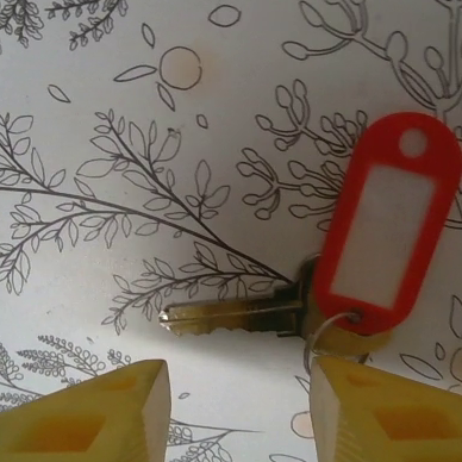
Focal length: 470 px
**Question:** What's the physical length of the red-tagged silvery key @ (406,163), in millimetres? Reply in plain English.
**Answer:** The object referred to as the red-tagged silvery key @ (406,163) is roughly 49 mm long.

**Question:** Estimate the red-tagged silvery key @ (406,163)'s real width, not how big it looks in the image. Give it in millimetres. Reply in plain English.
**Answer:** Measured across, the red-tagged silvery key @ (406,163) comes to 22 mm.

**Question:** What depth would a depth sensor at the camera report for the red-tagged silvery key @ (406,163), in millimetres? Reply in plain English.
**Answer:** Measured from the camera, the red-tagged silvery key @ (406,163) is 95 mm away.

